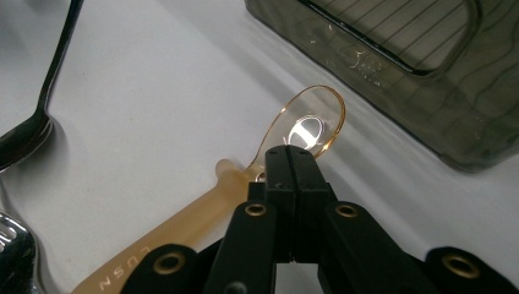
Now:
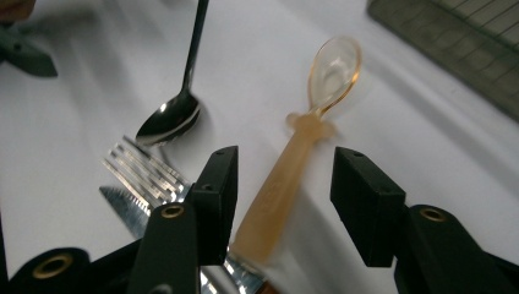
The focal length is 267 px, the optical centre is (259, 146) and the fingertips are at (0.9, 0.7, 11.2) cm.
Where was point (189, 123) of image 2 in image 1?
[30, 151]
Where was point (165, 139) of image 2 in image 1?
out of view
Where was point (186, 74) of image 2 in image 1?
[44, 91]
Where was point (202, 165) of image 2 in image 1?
[49, 204]
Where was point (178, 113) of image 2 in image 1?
[21, 139]
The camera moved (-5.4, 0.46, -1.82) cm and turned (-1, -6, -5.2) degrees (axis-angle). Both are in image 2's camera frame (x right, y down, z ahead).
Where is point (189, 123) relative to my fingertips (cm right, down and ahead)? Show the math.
Match in image 1: (30, 151)
Lens distortion: small
Corrected for the turn = (30, 151) rotated by (1, 6, 5.2) degrees = (75, 128)
Parallax in x = 75 - 189 = -114 px
Pixels from centre = 75 - 259 = -184 px
Depth = (focal length * move right - pixels from centre * move ahead) / parallax = (267 * (-5.4) - (-184) * (-1.82)) / (-114) = (-1441.8 - 334.88) / (-114) = -1776.68 / (-114) = 15.6 cm
Right of the camera = (x - centre x) * depth / focal length = (189 - 259) * 15.6 / 267 = -4.1 cm
Down from the camera = (y - centre y) * depth / focal length = (123 - 146) * 15.6 / 267 = -1.3 cm
Offset = (right, down, depth) - fingertips = (-4.1, -1.3, 15.6) - (0.9, 0.7, 11.2) = (-5.0, -2.0, 4.4) cm
If I closed now, would that point be between the fingertips? no
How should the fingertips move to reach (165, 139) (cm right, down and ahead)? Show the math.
Match in image 1: out of view, so can't triangulate
Depth ~ 14.4 cm
Right of the camera = (x - centre x) * depth / focal length = (165 - 259) * 14.4 / 267 = -5.1 cm
Down from the camera = (y - centre y) * depth / focal length = (139 - 146) * 14.4 / 267 = -0.4 cm
Offset = (right, down, depth) - fingertips = (-5.1, -0.4, 14.4) - (0.9, 0.7, 11.2) = (-6.0, -1.1, 3.2) cm
If I closed now, would that point be between the fingertips? no
